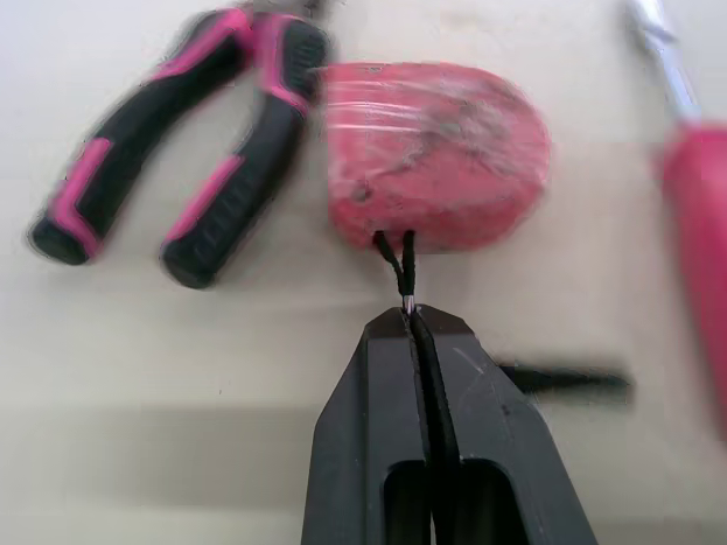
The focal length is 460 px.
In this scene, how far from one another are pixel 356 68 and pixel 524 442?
9.9 cm

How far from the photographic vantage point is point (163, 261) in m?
0.101

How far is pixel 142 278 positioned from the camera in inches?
4.33

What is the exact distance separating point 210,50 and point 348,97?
4.9cm

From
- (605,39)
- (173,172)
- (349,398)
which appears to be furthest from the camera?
(605,39)

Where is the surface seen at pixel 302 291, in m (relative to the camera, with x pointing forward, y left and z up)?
(0.109, 0.014, -0.004)

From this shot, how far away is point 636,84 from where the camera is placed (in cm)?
13.5

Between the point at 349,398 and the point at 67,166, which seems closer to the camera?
the point at 349,398

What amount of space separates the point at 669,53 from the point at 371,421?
15.4cm

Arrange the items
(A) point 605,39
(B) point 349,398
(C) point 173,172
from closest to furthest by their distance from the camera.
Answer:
(B) point 349,398 → (C) point 173,172 → (A) point 605,39

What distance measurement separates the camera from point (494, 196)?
0.104 meters

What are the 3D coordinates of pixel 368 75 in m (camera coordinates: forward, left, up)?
(0.117, -0.001, 0.050)

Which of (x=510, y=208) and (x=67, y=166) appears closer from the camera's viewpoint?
(x=510, y=208)

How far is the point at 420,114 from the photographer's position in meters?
0.112

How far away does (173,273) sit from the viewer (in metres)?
0.102

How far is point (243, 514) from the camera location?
0.279 feet

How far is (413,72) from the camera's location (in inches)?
4.63

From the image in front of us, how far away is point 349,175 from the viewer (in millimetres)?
105

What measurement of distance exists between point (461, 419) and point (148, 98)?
4.49 inches

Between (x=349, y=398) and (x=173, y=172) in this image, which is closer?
(x=349, y=398)

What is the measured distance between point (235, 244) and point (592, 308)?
0.273 feet

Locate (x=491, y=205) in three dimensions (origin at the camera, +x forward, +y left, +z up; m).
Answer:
(0.103, -0.029, 0.015)
